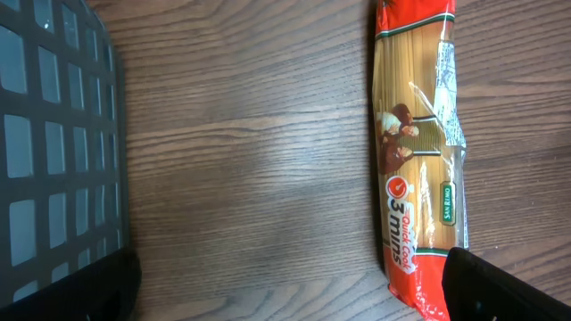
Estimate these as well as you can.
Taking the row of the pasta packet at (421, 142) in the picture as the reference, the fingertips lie below it.
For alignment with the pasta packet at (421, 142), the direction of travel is right.
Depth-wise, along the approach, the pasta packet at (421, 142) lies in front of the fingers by 5 in.
